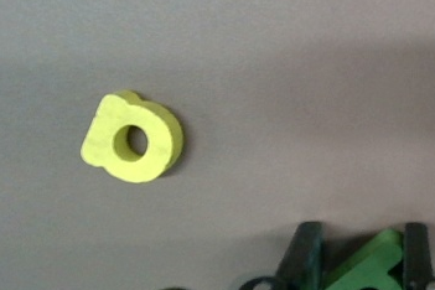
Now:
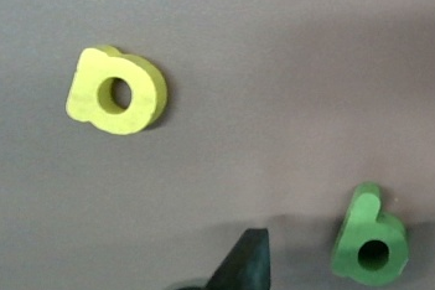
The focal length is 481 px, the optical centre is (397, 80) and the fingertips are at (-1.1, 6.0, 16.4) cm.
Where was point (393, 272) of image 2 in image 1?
out of view
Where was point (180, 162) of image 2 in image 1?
[188, 213]
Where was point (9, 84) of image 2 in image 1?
[26, 121]
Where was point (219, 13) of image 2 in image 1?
[243, 67]
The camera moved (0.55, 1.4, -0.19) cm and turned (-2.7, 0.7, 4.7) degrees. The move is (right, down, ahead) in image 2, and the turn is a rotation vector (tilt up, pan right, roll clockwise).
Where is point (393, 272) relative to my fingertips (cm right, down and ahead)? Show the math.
In image 1: out of view, so can't triangulate
Estimated depth: about 15.6 cm
Right of the camera = (x - centre x) * depth / focal length = (393 - 397) * 15.6 / 481 = -0.1 cm
Down from the camera = (y - centre y) * depth / focal length = (272 - 80) * 15.6 / 481 = 6.2 cm
From the fingertips = (right, down, depth) - fingertips = (-0.1, 6.2, 15.6) - (-1.1, 6.0, 16.4) = (1.0, 0.2, -0.8) cm
If I closed now, would that point be between the fingertips? yes
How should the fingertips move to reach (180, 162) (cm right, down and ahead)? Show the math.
In image 1: (188, 213)
Lens distortion: small
Corrected for the turn = (188, 213) rotated by (2.7, -0.7, -4.7) degrees = (194, 206)
Disparity in y = 206 - 162 = 44 px
Pixels from centre = 206 - 80 = 126 px
Depth = (focal length * move down - pixels from centre * move ahead) / disparity = (481 * 1.4 - 126 * (-0.19)) / 44 = (673.4 - (-23.94)) / 44 = 697.34 / 44 = 15.8 cm
Right of the camera = (x - centre x) * depth / focal length = (180 - 397) * 15.8 / 481 = -7.1 cm
Down from the camera = (y - centre y) * depth / focal length = (162 - 80) * 15.8 / 481 = 2.7 cm
From the fingertips = (right, down, depth) - fingertips = (-7.1, 2.7, 15.8) - (-1.1, 6.0, 16.4) = (-6.0, -3.3, -0.6) cm
If I closed now, would that point be between the fingertips? no
